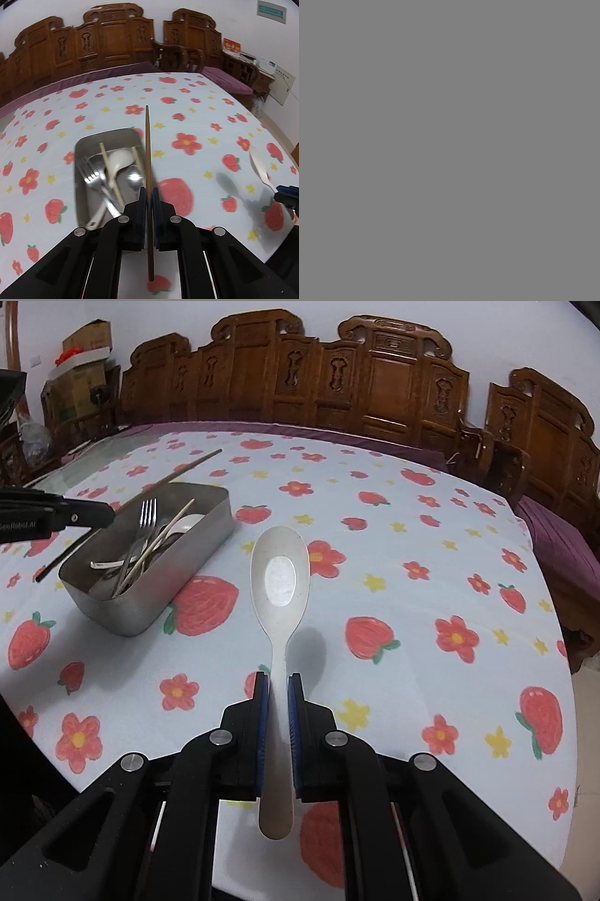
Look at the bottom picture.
Q: How far is the white spoon at column 280, row 587 from where the picture was taken? I need it in cm.
A: 15.3
Q: Tell me the distance from the viewpoint to the desk at column 418, row 624. I need it in cm.
A: 27.0
Q: Please report the distance between the lens and the spot at column 475, row 570. I need it in cm.
A: 33.8
Q: Does the spot at column 389, row 685 or the spot at column 294, row 614 sit farther from the camera?
A: spot at column 389, row 685
Q: Find the distance between the spot at column 404, row 614 and the camera. I need it in cm.
A: 27.7
Q: Is distance camera to the spot at column 230, row 593 smaller than 65 cm?
A: Yes.
